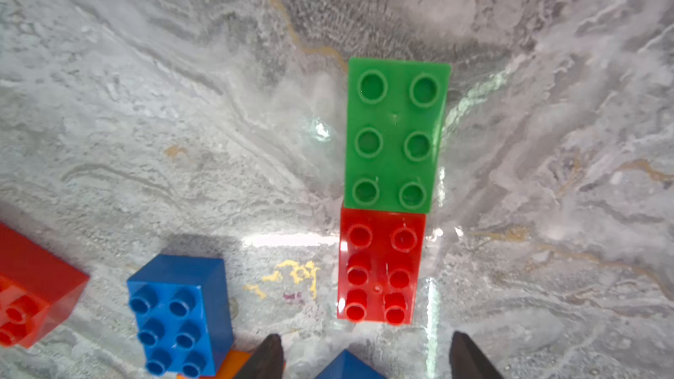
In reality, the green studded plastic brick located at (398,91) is 3.0 cm wide.
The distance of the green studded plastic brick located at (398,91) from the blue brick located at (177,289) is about 11.6 cm.
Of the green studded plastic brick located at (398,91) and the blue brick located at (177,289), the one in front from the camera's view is the green studded plastic brick.
